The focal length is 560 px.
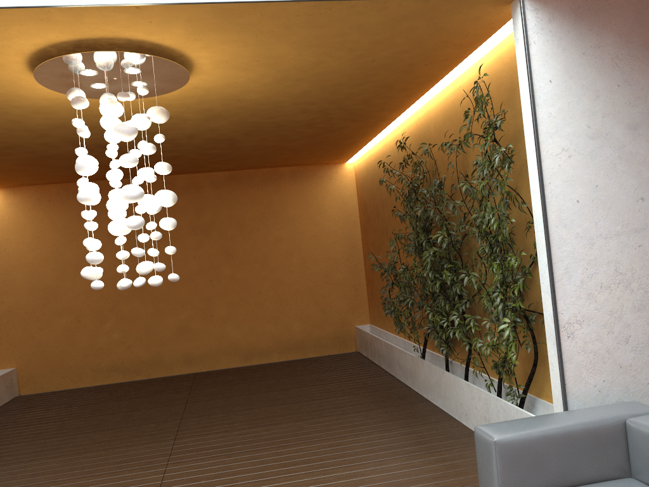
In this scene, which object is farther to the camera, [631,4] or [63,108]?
[63,108]

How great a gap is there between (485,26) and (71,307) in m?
6.96

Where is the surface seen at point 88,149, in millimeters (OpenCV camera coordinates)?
(-2618, -1044, 6232)

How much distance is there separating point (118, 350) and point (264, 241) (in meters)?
2.70

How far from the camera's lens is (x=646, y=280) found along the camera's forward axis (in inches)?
134

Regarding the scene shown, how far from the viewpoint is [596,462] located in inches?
105

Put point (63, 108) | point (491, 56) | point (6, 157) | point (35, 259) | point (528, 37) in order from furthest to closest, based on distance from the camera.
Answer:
point (35, 259) > point (6, 157) > point (63, 108) > point (491, 56) > point (528, 37)

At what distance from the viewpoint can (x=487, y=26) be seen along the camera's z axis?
378 centimetres

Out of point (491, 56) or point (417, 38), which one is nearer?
point (417, 38)

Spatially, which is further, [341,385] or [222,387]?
[222,387]

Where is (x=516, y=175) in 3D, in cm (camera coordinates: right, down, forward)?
(139, -49, 407)

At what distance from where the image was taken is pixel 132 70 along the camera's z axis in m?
3.78

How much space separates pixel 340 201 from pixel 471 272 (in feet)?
15.1

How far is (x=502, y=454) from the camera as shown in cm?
260

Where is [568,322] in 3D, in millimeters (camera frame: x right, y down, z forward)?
(1433, 464, 3304)

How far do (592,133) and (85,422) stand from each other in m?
5.68

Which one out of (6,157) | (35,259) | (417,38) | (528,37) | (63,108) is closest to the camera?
(528,37)

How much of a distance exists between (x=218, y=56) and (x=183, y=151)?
3166 mm

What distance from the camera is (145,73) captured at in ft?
12.5

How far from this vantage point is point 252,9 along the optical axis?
3169mm

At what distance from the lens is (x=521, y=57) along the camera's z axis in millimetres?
3391

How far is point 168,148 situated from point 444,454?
4.51 m

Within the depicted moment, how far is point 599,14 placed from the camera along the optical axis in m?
3.41
